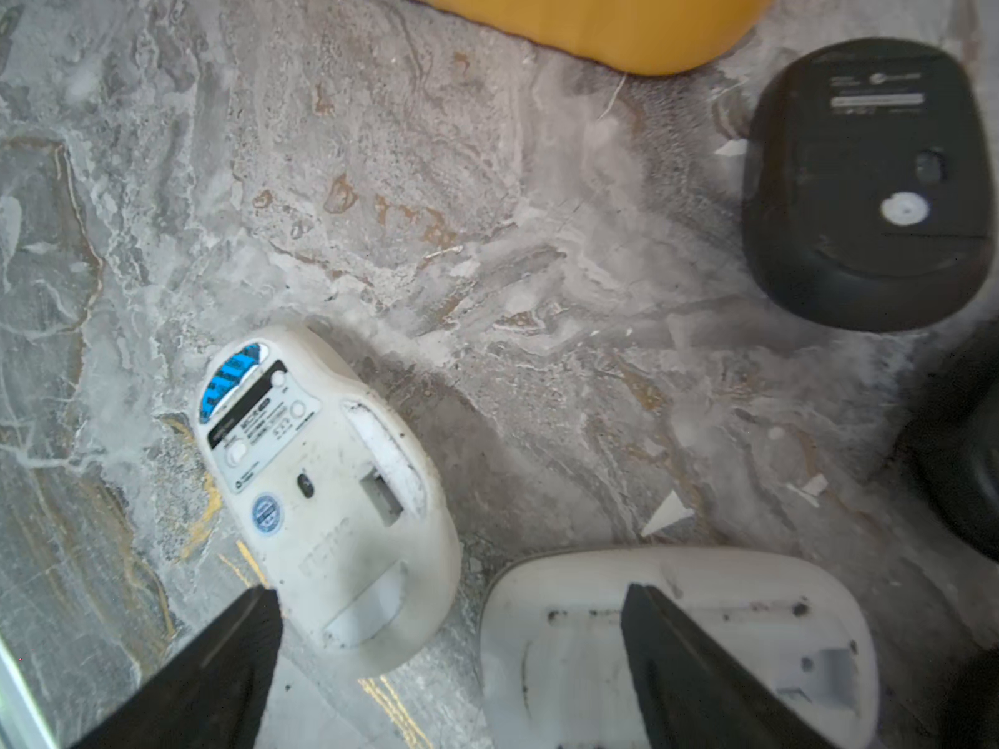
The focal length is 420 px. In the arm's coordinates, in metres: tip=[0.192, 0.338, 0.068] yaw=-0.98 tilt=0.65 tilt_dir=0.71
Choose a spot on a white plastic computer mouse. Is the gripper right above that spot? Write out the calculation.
White plastic computer mouse: at (323, 469)
Where the gripper would land: (465, 575)
Offset right in the picture ≈ -0.043 m
Offset up in the picture ≈ 0.028 m
Picture right, in the arm's axes = (cos(yaw), sin(yaw)) = (cos(-0.98), sin(-0.98)) = (0.557, -0.830)
Picture up, in the arm's axes = (-sin(yaw), cos(yaw)) = (0.830, 0.557)
Move = offset right · picture right + offset up · picture up = -0.043 · (0.557, -0.830) + 0.028 · (0.830, 0.557) = (-0.001, 0.051) m
Target = tip + move = (0.192, 0.338) + (-0.001, 0.051) = (0.191, 0.389) m
Distance to move = √((-0.001)² + 0.051²) = 0.051 m
Lined up (within 0.02 m)? 0.051 ≥ 0.02, so no
